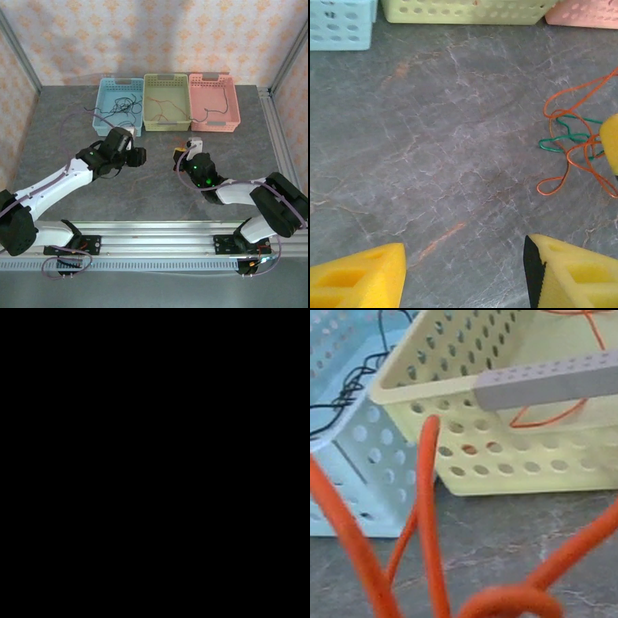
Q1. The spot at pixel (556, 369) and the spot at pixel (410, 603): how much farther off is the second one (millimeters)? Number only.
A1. 60

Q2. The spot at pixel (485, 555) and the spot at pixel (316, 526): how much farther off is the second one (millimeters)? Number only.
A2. 61

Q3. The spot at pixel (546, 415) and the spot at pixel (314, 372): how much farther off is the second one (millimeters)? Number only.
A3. 179

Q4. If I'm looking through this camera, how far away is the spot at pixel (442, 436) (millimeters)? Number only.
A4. 272

